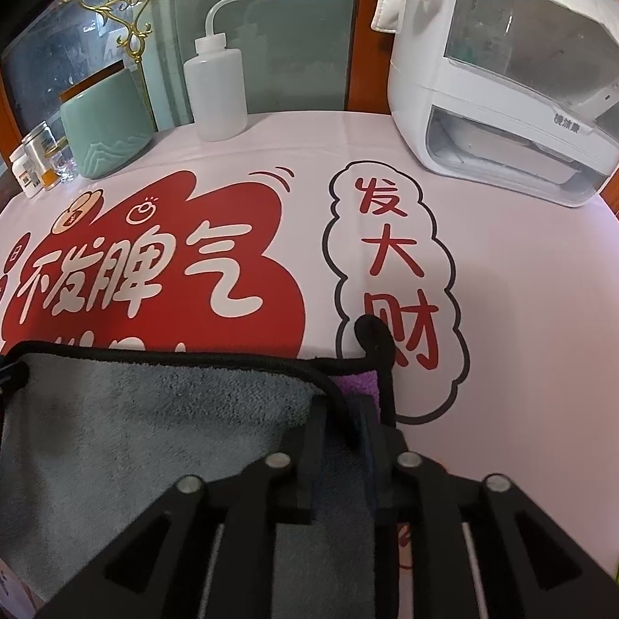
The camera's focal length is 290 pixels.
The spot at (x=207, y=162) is 0.0 cm above the table.
